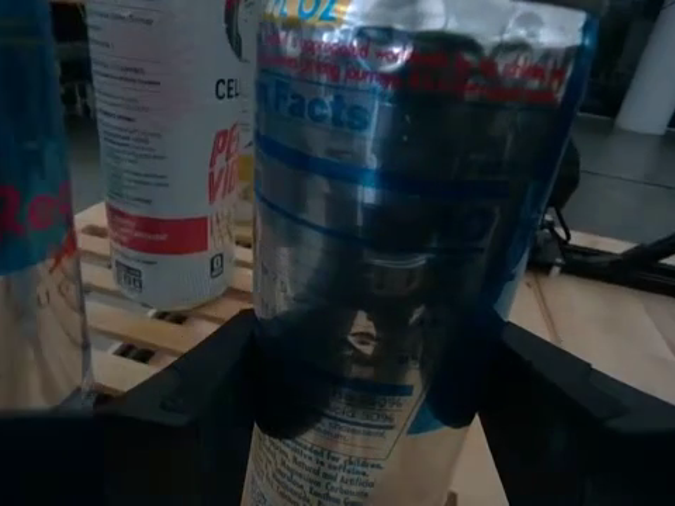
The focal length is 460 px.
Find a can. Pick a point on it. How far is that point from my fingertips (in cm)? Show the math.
Where the fingertips would meet: at (374, 336), depth ≈ 11.0 cm
Can: at (165, 42), depth ≈ 15.2 cm
Ahead = object depth − fingertip depth = 15.2 − 11.0 = 4.2 cm
Right of the fingertips ≈ -6.6 cm
Down from the fingertips ≈ -9.1 cm
Straight-line distance = √(ahead² + right² + down²) = √(4.2² + (-6.6)² + (-9.1)²) = 12.0 cm
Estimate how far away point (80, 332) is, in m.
0.136
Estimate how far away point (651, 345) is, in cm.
52.5
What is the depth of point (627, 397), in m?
0.065
